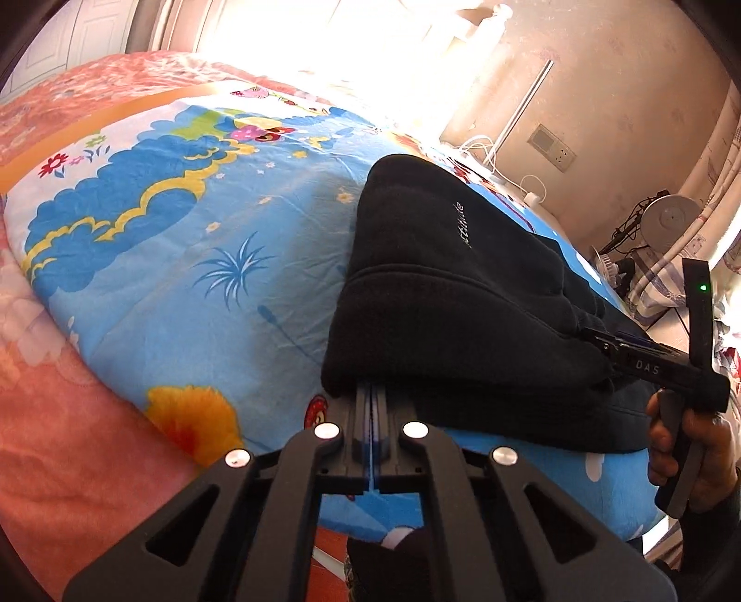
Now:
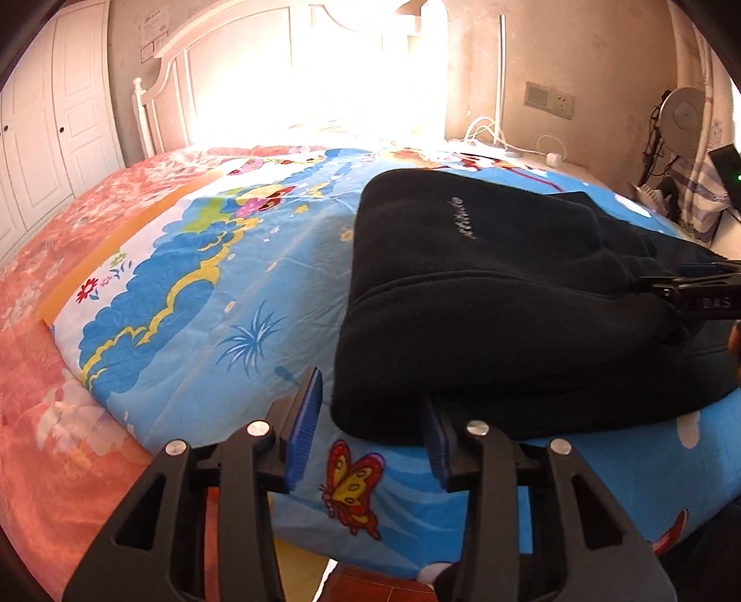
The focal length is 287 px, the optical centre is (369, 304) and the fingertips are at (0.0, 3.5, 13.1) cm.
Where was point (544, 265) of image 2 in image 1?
[520, 292]
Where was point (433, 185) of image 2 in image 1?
[442, 184]
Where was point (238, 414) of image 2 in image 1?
[213, 348]
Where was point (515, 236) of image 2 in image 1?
[503, 259]
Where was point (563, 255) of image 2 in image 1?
[535, 290]
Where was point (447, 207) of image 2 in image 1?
[452, 210]
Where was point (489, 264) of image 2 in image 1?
[479, 276]
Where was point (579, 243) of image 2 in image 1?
[546, 283]
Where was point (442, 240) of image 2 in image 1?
[444, 239]
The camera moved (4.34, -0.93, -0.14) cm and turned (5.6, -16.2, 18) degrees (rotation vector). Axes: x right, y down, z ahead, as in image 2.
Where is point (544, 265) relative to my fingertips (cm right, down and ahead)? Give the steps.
Match in image 1: (520, 292)
Lens distortion: too large to triangulate
Estimated depth ≈ 16.6 cm
Right of the camera ≈ 11.8 cm
Down from the camera ≈ -2.7 cm
Offset = (right, down, depth) − fingertips = (11.8, -2.7, 16.6) − (0.0, 3.5, 13.1) = (11.8, -6.2, 3.5) cm
Between the fingers? no
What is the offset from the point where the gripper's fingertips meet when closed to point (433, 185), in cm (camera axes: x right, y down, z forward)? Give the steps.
Match in image 1: (442, 184)
Lens distortion: small
With the camera's turn undone = (442, 184) rotated by (-5.6, 16.2, -18) degrees = (490, 175)
Parallax in x = 490 − 433 = 57 px
Pixels from centre = 490 − 369 = 121 px
Depth = (focal length × move right − pixels from centre × move ahead) ÷ parallax = (287 × 4.34 − 121 × (-0.14)) ÷ 57 = (1245.58 − (-16.94)) ÷ 57 = 1262.52 ÷ 57 = 22.1 cm
Right of the camera ≈ 5.4 cm
Down from the camera ≈ -10.0 cm
Offset = (right, down, depth) − fingertips = (5.4, -10.0, 22.1) − (0.0, 3.5, 13.1) = (5.4, -13.5, 9.0) cm
Between the fingers? no
